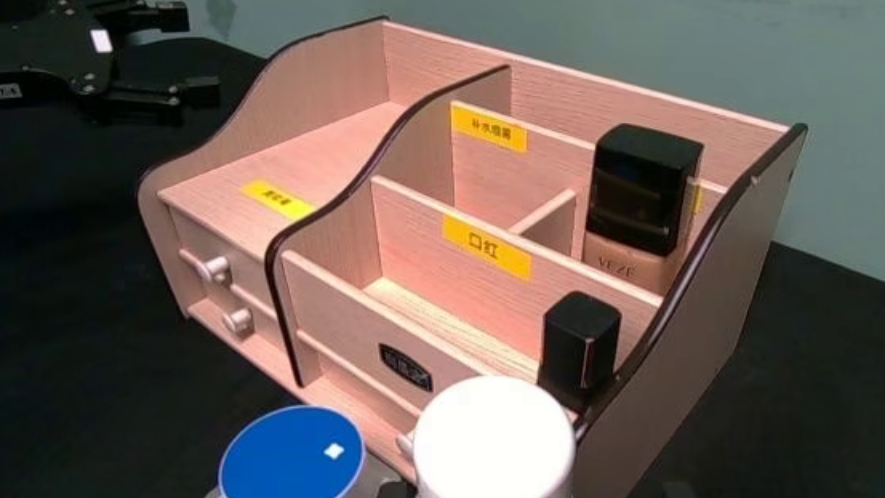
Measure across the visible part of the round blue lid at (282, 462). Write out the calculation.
Real size ≈ 5.3 cm
Endpoints: (221, 462), (362, 462)
Size in the image = 362 − 221 = 141 px
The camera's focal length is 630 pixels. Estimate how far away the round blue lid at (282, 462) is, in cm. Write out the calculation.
Distance = focal length × real size / size in the image = 630 × 5.3 / 141 = 23.7 cm
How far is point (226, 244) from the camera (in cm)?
31.2
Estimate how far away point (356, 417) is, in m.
0.316
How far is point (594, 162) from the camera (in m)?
0.247
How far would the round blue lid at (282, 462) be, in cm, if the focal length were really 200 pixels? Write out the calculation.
Distance = focal length × real size / size in the image = 200 × 5.3 / 141 = 7.5 cm
